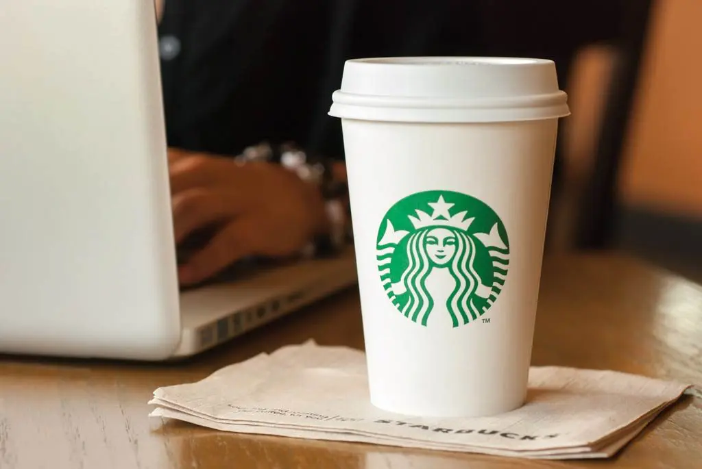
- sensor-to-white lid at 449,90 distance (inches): 18.8
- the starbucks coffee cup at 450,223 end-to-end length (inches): 5.4
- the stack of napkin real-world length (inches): 8.2
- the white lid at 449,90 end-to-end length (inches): 3.3
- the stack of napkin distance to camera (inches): 19.9
